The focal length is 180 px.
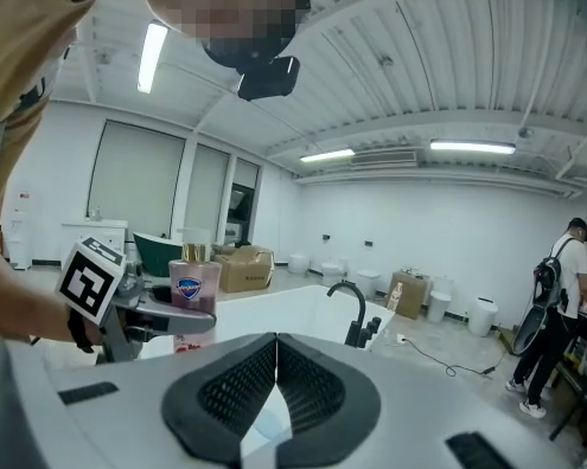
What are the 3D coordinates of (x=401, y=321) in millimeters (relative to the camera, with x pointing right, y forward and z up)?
(1631, 2281, -1264)

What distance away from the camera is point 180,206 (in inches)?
119.80

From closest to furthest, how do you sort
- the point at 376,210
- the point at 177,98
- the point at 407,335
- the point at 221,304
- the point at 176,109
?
the point at 221,304
the point at 407,335
the point at 177,98
the point at 176,109
the point at 376,210

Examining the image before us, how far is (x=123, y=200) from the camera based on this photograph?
2.332 meters

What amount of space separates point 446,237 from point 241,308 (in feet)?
11.800

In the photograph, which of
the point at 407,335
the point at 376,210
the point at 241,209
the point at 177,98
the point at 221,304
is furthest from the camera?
the point at 241,209

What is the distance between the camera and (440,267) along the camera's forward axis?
276.5 cm

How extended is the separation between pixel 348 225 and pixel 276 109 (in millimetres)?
2833

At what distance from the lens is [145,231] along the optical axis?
2.658 metres

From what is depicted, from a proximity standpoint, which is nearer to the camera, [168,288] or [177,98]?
[168,288]

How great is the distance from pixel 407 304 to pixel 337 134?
2.961m

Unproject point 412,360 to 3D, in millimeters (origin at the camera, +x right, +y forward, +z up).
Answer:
(1200, 1353, -1214)

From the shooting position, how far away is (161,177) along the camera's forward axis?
2773 mm

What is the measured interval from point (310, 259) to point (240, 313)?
3517 mm

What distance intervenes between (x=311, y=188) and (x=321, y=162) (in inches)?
35.15

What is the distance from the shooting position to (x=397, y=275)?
8.893 ft

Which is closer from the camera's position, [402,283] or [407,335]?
[407,335]

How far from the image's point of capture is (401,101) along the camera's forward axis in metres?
1.801

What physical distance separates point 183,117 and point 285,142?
2031mm

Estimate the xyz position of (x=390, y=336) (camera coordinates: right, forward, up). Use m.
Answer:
(1.195, 1.825, -1.210)

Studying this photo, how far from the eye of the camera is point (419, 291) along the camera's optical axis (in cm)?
241.2

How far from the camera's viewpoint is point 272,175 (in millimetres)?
4419
